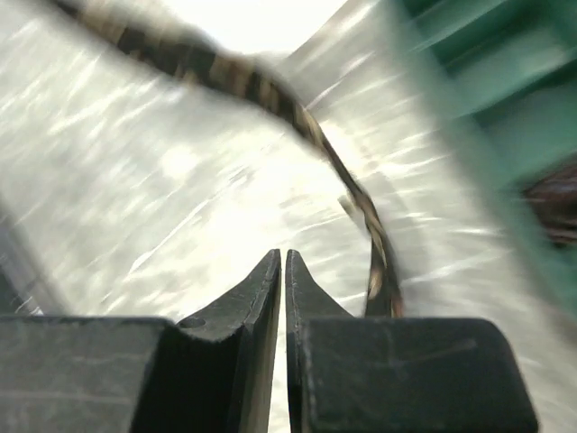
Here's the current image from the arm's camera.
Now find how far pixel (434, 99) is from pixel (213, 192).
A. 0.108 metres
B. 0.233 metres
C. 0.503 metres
B

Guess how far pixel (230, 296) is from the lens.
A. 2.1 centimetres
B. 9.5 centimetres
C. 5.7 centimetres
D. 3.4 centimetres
B

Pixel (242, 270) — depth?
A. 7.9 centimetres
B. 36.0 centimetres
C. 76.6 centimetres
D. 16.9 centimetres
B

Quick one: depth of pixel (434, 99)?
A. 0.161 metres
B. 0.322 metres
B

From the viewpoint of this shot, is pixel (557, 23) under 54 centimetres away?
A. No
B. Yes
B

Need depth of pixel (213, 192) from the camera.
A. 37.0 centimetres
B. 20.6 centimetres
A

